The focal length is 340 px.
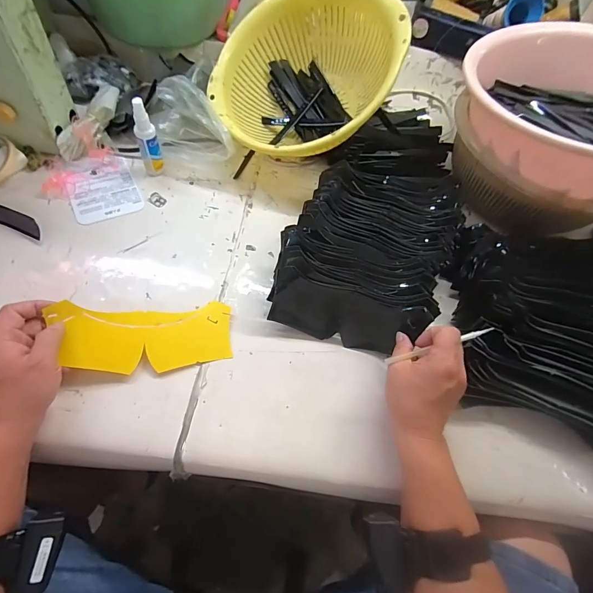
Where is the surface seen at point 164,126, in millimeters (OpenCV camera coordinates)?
(-223, -282, 577)

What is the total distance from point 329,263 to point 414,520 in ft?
0.96

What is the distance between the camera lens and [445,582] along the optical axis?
28.7 centimetres

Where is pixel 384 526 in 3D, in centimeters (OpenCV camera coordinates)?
(8.4, 22.1, 31.6)

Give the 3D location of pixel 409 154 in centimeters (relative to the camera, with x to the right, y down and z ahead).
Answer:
(19.3, -24.3, 61.0)

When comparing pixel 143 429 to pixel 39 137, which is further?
pixel 39 137

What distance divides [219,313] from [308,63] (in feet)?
1.64

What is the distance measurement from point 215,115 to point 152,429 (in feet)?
1.54

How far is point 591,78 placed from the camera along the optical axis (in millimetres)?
584

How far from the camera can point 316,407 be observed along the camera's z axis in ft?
1.33

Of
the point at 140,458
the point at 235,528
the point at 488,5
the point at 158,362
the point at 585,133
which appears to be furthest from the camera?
the point at 235,528

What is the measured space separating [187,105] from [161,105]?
0.09m

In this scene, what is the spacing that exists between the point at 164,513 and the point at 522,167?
3.702 feet

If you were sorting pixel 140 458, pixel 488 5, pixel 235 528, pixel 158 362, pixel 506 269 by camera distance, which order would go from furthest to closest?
1. pixel 235 528
2. pixel 488 5
3. pixel 506 269
4. pixel 158 362
5. pixel 140 458

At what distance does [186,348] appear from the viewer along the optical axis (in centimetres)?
41.8

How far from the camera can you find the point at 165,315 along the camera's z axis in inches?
16.80

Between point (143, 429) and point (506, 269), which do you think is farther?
point (506, 269)

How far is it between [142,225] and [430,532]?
21.14 inches

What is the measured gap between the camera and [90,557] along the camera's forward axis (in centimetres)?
38.8

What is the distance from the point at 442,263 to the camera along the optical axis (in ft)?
1.49

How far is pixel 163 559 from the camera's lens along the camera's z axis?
835 millimetres

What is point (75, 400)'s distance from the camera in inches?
14.92

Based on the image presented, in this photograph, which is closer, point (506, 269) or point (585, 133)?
point (506, 269)
